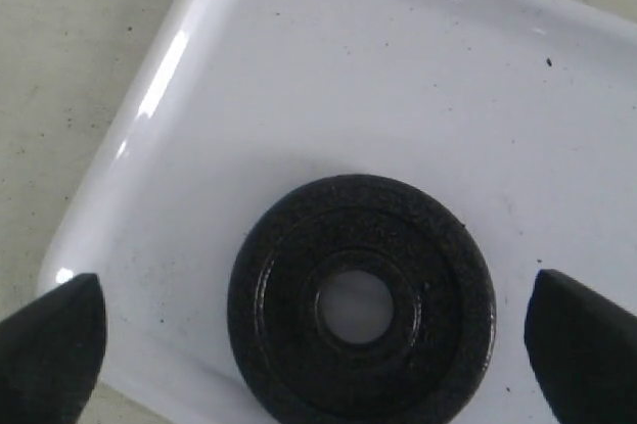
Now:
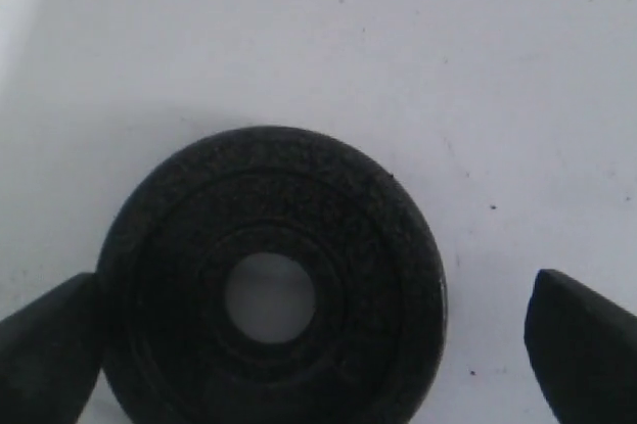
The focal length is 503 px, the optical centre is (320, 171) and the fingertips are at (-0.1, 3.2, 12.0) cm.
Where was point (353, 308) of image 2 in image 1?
[423, 323]
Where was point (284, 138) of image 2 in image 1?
[384, 186]
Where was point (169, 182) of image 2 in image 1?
[296, 209]
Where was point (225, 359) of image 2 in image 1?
[321, 344]
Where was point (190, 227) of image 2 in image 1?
[307, 242]
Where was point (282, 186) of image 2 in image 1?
[377, 222]
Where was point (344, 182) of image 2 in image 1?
[426, 225]
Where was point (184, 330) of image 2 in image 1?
[293, 317]
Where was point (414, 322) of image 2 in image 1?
[470, 337]
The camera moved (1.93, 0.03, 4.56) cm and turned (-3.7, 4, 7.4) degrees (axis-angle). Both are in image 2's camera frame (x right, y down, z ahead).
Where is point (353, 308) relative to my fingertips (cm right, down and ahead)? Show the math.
Match in image 1: (423, 323)
Lens distortion: small
With the camera's turn undone = (423, 323) rotated by (3.7, -4, -7.4) degrees = (402, 275)
Shift in x = 402 - 353 = 49 px
Pixels from centre = 402 - 320 = 82 px
Depth = (focal length · move right - pixels from centre · move ahead) / shift = (503 · 1.93 - 82 · 4.56) / 49 = (970.79 - 373.92) / 49 = 596.87 / 49 = 12.2 cm
Right of the camera = (x - centre x) · depth / focal length = (353 - 320) · 12.2 / 503 = 0.8 cm
Down from the camera = (y - centre y) · depth / focal length = (308 - 171) · 12.2 / 503 = 3.3 cm
From the fingertips = (right, down, depth) - fingertips = (0.8, 3.3, 12.2) - (-0.1, 3.2, 12.0) = (0.9, 0.1, 0.2) cm
Between the fingers? yes
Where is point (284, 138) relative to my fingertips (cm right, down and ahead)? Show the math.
Match in image 1: (384, 186)
Lens distortion: small
With the camera's turn undone = (384, 186) rotated by (3.7, -4, -7.4) degrees = (348, 148)
Shift in x = 348 - 284 = 64 px
Pixels from centre = 348 - 320 = 28 px
Depth = (focal length · move right - pixels from centre · move ahead) / shift = (503 · 1.93 - 28 · 4.56) / 64 = (970.79 - 127.68) / 64 = 843.11 / 64 = 13.2 cm
Right of the camera = (x - centre x) · depth / focal length = (284 - 320) · 13.2 / 503 = -0.9 cm
Down from the camera = (y - centre y) · depth / focal length = (138 - 171) · 13.2 / 503 = -0.9 cm
From the fingertips = (right, down, depth) - fingertips = (-0.9, -0.9, 13.2) - (-0.1, 3.2, 12.0) = (-0.8, -4.1, 1.2) cm
Between the fingers? no
